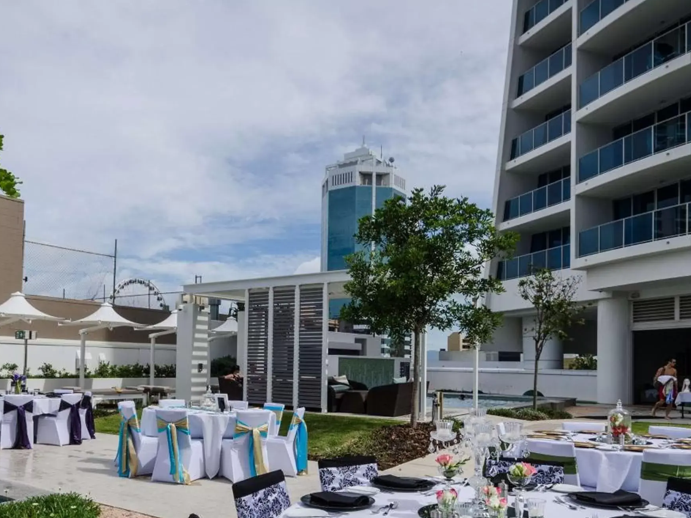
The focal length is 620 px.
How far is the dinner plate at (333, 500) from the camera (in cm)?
300.2
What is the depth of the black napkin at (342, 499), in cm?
298.2
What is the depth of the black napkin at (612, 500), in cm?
310.4
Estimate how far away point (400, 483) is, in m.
3.432
